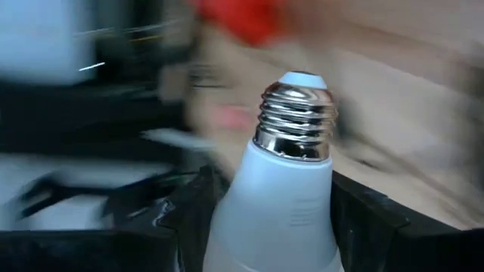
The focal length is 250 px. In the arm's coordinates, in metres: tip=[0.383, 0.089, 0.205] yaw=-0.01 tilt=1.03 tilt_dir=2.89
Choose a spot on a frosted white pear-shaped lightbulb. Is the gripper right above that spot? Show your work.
Frosted white pear-shaped lightbulb: at (275, 204)
Spot straight below the gripper: (456, 138)
Gap right in the picture ≈ 0.024 m (measured in the arm's xy plane; from this camera angle, the point appears left of the landing spot)
Gap up in the picture ≈ 0.001 m
Picture right, in the arm's axes = (cos(yaw), sin(yaw)) = (cos(-0.01), sin(-0.01)) = (1.000, -0.010)
Picture up, in the arm's axes = (-sin(yaw), cos(yaw)) = (0.010, 1.000)
Move = gap right · picture right + gap up · picture up = 0.024 · (1.000, -0.010) + 0.001 · (0.010, 1.000) = (0.024, 0.001) m
New position = tip + move = (0.383, 0.089) + (0.024, 0.001) = (0.407, 0.090) m
Distance to move = √(0.024² + 0.001²) = 0.024 m
Lined up (within 0.02 m)? 0.024 ≥ 0.02, so no
